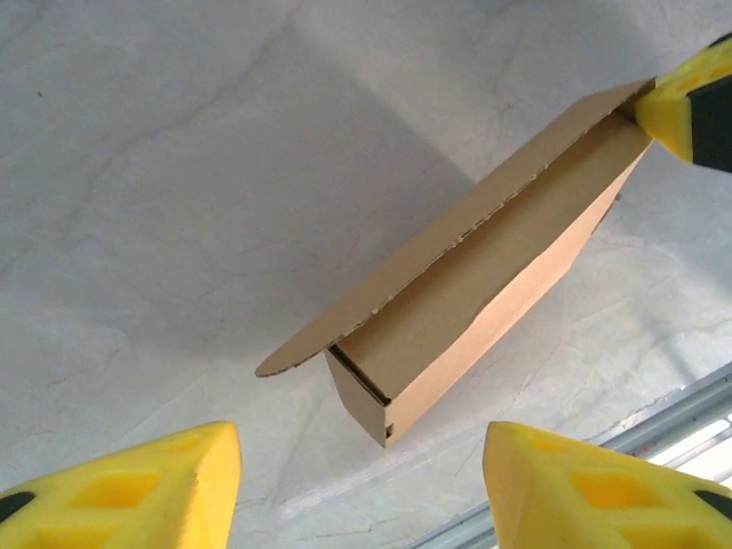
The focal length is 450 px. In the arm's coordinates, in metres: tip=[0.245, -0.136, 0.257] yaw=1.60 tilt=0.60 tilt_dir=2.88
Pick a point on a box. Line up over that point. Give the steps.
Box: at (400, 337)
Spot straight below the gripper: (298, 363)
Gap right in the image ≈ 0.032 m
Gap up in the image ≈ 0.020 m
Image right, in the arm's axes = (cos(yaw), sin(yaw)) = (cos(1.60), sin(1.60)) = (-0.029, 1.000)
Image up, in the arm's axes = (-sin(yaw), cos(yaw)) = (-1.000, -0.029)
Move = gap right · image right + gap up · image up = 0.032 · (-0.029, 1.000) + 0.020 · (-1.000, -0.029) = (-0.021, 0.031) m
New position = tip + move = (0.245, -0.136) + (-0.021, 0.031) = (0.224, -0.105) m
Distance to move = √((-0.021)² + 0.031²) = 0.037 m
Lined up before moving (within 0.02 m)? 0.037 ≥ 0.02, so no
